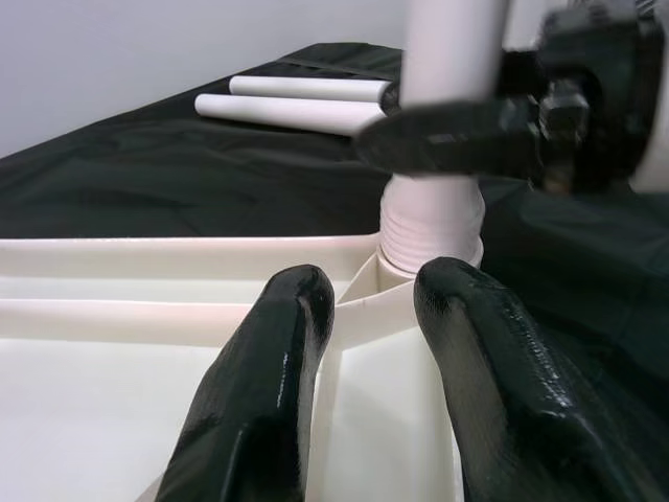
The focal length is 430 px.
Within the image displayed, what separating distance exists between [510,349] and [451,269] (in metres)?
0.029

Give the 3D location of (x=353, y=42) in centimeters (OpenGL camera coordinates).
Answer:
(3.4, 42.1, -86.1)

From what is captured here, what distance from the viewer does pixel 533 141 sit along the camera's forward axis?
0.124m

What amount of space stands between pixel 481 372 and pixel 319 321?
0.033 m

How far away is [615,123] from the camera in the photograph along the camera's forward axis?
0.395 ft

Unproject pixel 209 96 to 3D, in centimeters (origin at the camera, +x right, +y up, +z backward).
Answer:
(-16.5, 20.1, -55.5)

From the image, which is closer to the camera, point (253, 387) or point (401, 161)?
point (253, 387)

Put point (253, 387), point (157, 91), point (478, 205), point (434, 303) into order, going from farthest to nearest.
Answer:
point (157, 91) > point (478, 205) > point (434, 303) > point (253, 387)

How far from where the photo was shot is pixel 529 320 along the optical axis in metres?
0.070

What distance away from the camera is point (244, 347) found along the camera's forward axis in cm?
6.6

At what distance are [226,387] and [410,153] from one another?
9.9cm

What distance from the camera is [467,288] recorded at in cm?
7.8

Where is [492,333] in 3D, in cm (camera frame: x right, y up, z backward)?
(2.4, -1.3, -6.6)

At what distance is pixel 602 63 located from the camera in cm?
11.7

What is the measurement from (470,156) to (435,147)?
1.1cm

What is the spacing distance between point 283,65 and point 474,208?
70.5cm

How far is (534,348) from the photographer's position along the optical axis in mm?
63

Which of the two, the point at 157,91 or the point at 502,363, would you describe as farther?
the point at 157,91

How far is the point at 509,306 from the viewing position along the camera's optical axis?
71 mm

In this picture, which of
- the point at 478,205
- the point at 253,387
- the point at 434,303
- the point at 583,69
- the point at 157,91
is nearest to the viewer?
the point at 253,387

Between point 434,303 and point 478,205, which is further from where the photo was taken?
point 478,205

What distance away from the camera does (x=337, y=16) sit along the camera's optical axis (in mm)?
836
